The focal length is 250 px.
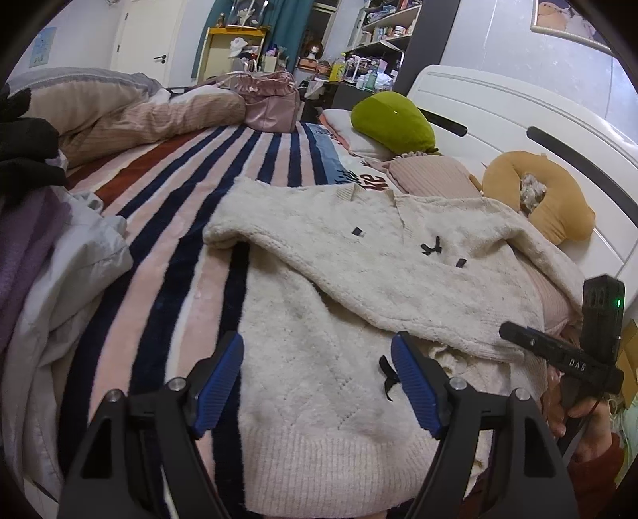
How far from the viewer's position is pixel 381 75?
1304 mm

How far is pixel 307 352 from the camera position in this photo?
7.38 inches

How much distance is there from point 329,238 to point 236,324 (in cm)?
14.8

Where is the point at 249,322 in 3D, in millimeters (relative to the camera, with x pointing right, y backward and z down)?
(-61, -206, 47)

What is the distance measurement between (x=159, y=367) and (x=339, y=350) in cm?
15.2

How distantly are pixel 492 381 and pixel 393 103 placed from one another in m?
0.91

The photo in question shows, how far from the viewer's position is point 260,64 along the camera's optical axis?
73.63 inches

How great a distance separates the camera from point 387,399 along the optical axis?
17.7 cm

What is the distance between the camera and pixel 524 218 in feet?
1.67

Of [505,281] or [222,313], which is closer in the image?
[222,313]

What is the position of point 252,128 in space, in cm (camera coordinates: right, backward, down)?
(-26.5, -82.7, -55.8)

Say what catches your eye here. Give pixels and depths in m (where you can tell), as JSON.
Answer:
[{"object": "ribbed hem", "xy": [319, 470], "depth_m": 0.124}, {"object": "white headboard", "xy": [518, 119]}, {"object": "striped pink-and-navy fleece blanket", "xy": [167, 239], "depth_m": 0.270}]

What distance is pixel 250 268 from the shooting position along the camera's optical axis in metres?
0.25

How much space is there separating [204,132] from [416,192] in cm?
71.1

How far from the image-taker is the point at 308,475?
0.12 m

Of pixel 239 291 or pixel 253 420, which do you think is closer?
pixel 253 420

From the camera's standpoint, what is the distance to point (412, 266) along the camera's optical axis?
0.938 ft

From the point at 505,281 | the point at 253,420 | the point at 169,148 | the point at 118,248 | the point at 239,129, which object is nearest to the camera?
the point at 253,420
